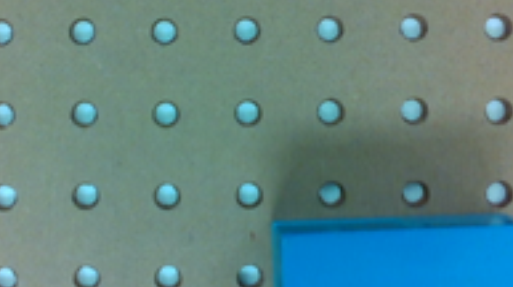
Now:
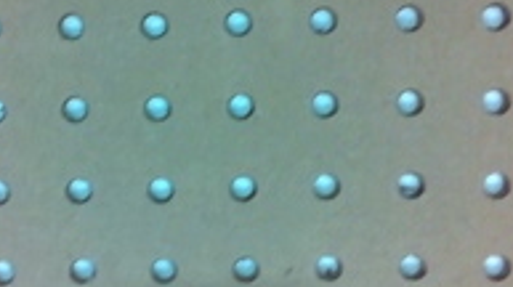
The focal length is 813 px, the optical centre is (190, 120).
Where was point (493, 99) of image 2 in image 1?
out of view
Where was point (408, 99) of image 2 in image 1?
out of view
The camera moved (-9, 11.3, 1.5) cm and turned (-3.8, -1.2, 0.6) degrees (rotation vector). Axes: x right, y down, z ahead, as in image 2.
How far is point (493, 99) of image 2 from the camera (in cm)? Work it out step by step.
Match in image 1: out of view, so can't triangulate
Depth ≈ 24.5 cm
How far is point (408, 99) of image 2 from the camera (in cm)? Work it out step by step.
Match in image 1: out of view, so can't triangulate
Depth ≈ 24.6 cm
